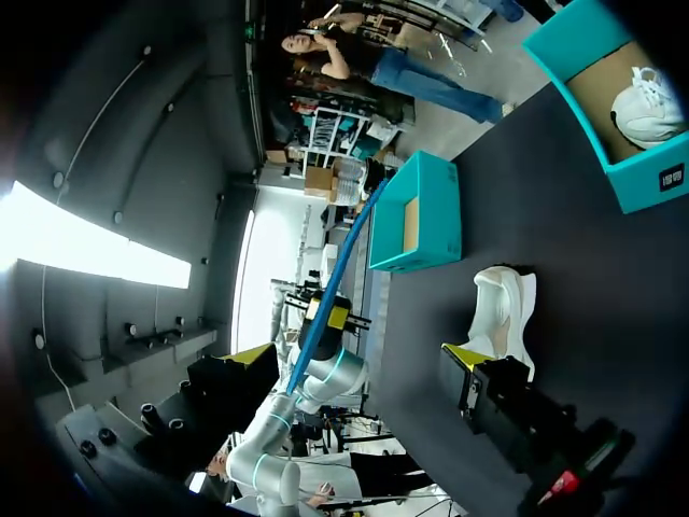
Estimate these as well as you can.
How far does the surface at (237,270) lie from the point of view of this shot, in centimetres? I'd say 443.4 centimetres.
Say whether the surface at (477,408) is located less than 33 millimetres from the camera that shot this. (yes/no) no
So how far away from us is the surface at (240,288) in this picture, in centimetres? It's 439.0 centimetres away.
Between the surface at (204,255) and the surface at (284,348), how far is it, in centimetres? My estimate is 384.3 centimetres.
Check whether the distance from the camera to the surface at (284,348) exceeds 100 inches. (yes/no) no
